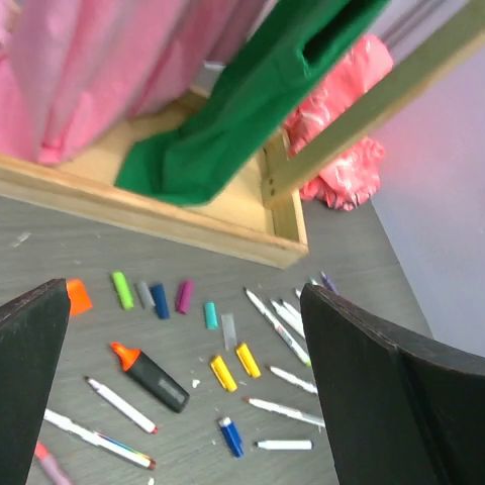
Determine whether the yellow pen cap at 217,364 or the marker at 112,398 is closer to the gripper's fingertip.
marker

